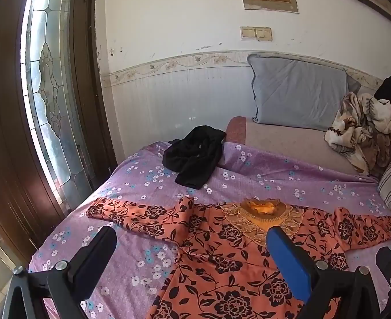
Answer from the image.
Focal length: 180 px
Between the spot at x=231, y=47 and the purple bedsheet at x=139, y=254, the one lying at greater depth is the spot at x=231, y=47.
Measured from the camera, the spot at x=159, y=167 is 834mm away.
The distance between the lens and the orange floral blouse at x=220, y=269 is 344mm.
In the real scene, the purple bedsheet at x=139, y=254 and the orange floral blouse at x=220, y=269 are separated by 211mm, point to point.
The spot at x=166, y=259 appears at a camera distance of 388mm.
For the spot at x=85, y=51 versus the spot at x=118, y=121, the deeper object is the spot at x=118, y=121.
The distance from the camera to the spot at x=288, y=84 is 732mm.
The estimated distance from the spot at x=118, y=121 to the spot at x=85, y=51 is 600mm.
